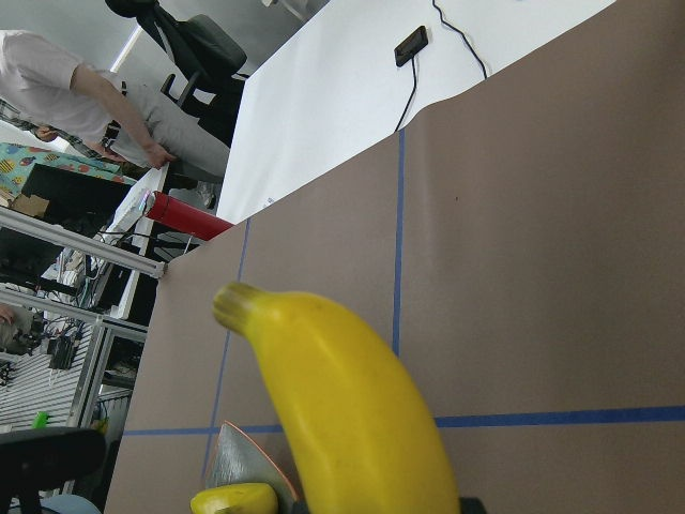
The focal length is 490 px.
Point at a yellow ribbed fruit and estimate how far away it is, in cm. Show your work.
Pixel: (353, 412)
Edges: (284, 428), (404, 369)
Size in pixels = sqrt((404 - 284)**2 + (428 - 369)**2) = 134 px
Actual size ~ 4.3 cm
Distance from the camera = focal length * actual size / size in pixels = 490 * 4.3 / 134 = 15.7 cm
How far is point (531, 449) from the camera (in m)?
0.415
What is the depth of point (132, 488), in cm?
96.3
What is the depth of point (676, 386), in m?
0.352
